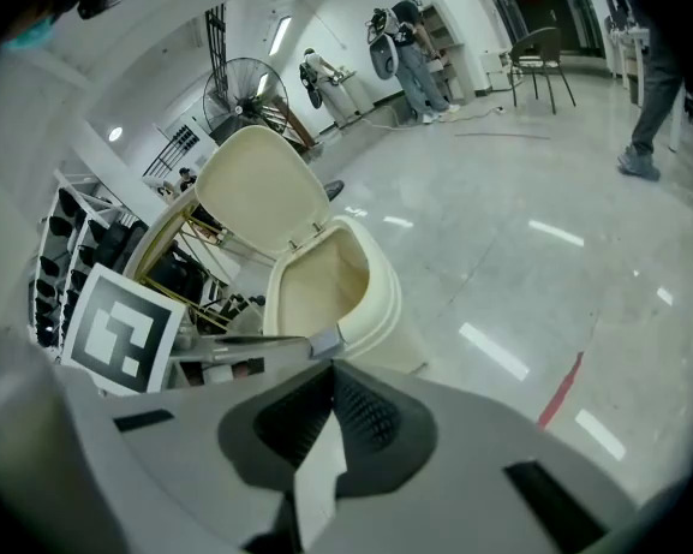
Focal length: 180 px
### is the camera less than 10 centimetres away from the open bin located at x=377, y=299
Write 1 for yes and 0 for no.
0

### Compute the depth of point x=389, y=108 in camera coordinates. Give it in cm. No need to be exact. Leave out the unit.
181

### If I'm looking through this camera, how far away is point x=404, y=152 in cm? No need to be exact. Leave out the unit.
134

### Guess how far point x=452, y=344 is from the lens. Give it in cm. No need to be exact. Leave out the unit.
45

